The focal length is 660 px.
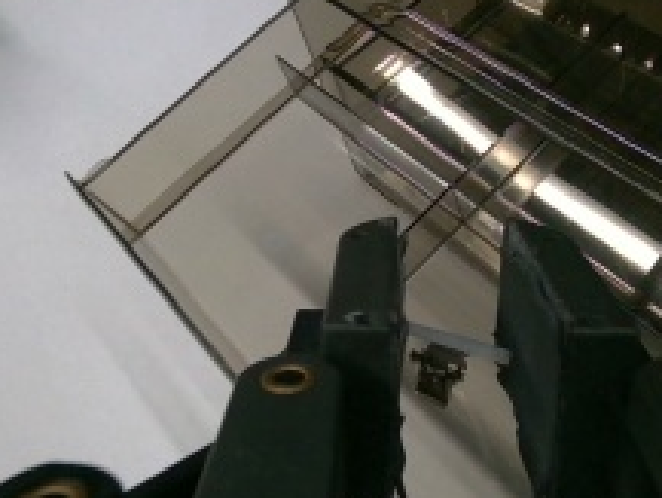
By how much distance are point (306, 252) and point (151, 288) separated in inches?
2.61

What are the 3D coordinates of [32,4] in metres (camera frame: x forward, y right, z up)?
(0.403, -0.178, 0.146)

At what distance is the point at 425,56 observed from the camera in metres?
0.156

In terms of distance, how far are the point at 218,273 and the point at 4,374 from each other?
0.094 m

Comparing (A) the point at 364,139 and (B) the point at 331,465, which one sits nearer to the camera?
(B) the point at 331,465

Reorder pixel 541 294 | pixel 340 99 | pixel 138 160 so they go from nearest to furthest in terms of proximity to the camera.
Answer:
pixel 541 294 < pixel 138 160 < pixel 340 99

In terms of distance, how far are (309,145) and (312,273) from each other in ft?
0.207

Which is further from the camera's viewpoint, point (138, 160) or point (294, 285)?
point (294, 285)

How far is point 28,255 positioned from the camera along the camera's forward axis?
0.304m

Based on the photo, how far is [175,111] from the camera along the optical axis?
0.182 m

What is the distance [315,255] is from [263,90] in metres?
0.082

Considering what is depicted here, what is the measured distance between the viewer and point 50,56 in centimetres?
37.2

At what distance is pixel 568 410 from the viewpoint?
0.074 metres

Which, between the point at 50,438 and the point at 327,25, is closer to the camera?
the point at 327,25

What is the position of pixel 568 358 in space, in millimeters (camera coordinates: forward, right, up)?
(72, 27, -12)

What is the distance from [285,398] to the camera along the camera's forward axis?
6.9 centimetres

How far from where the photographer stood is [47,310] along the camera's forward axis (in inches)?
11.26

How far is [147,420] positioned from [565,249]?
0.638ft

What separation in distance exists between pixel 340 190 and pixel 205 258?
61mm

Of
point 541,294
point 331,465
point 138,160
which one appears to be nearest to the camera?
point 331,465

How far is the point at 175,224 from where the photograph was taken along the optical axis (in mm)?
289

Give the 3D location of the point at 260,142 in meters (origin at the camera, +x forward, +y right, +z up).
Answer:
(0.298, -0.031, 0.048)

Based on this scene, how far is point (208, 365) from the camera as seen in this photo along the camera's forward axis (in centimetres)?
25.2
